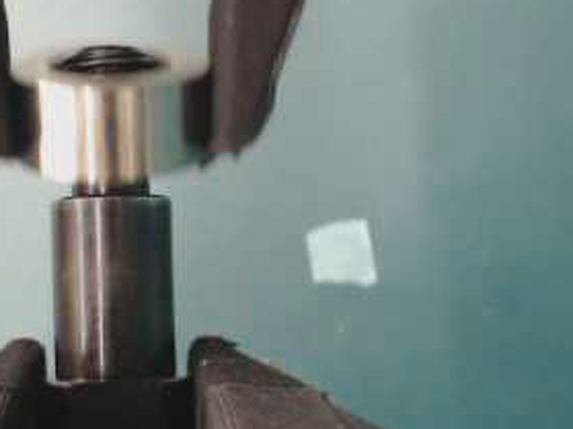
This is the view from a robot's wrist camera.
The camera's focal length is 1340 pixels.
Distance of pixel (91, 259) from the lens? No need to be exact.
approx. 0.16m
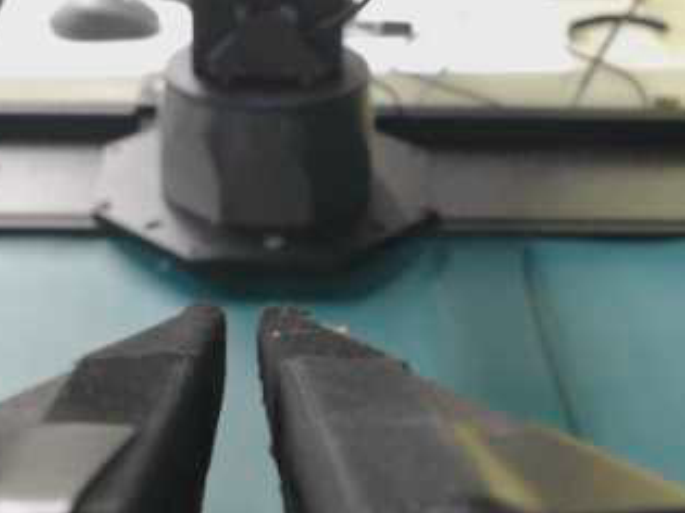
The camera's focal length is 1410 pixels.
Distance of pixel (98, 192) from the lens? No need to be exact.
approx. 0.78m
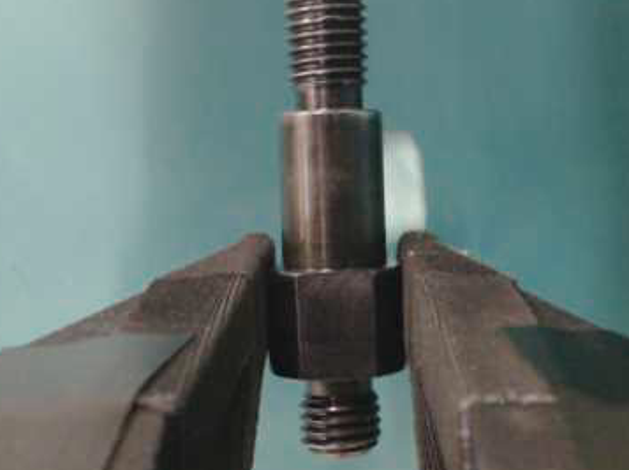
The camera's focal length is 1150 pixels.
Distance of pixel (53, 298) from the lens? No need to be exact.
approx. 0.20m
